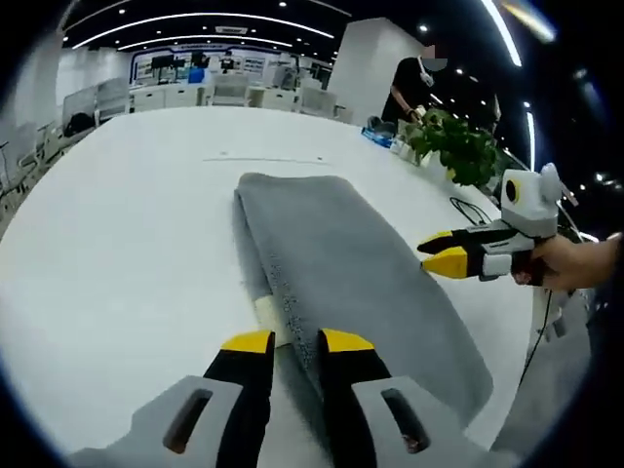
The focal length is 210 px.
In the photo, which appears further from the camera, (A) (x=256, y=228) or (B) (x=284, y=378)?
(A) (x=256, y=228)

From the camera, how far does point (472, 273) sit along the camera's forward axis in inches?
6.10

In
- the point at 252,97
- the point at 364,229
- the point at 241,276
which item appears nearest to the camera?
the point at 241,276

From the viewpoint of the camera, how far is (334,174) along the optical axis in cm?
38.6

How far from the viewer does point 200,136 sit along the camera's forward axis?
39.1 centimetres

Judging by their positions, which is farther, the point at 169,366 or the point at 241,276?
the point at 241,276

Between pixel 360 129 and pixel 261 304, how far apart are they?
1.114 metres

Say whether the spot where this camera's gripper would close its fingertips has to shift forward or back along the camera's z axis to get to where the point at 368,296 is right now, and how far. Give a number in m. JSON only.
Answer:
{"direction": "forward", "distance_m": 0.028}

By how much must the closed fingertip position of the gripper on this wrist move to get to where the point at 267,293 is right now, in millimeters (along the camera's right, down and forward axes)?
(-28, -4, 40)

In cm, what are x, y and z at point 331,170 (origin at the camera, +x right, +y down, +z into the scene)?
(5.3, -13.5, 39.8)

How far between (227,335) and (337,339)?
8.2 cm

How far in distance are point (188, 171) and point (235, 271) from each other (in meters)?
0.203

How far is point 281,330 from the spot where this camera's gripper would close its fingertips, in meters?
0.019

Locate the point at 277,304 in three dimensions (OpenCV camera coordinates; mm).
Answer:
(-20, 48, 141)

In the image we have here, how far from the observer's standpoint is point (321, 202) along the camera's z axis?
23.7cm

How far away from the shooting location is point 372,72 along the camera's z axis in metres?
2.236

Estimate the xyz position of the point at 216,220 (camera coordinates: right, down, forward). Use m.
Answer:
(-0.096, -0.018, 0.211)

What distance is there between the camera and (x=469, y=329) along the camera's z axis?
18.4 cm

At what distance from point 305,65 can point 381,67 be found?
12.662 feet

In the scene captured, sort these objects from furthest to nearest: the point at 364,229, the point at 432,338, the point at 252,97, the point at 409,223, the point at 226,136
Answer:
the point at 252,97, the point at 226,136, the point at 409,223, the point at 364,229, the point at 432,338

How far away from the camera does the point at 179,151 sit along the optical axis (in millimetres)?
315

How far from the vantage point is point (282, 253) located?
0.166 m

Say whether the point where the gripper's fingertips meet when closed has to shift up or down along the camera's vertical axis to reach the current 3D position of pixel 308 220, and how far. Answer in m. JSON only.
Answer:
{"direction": "up", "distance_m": 0.067}

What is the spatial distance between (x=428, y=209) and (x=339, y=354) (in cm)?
44.7

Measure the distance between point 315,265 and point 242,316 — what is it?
0.070 metres

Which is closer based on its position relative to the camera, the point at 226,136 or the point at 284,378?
the point at 284,378

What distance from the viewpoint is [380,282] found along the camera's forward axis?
166 mm
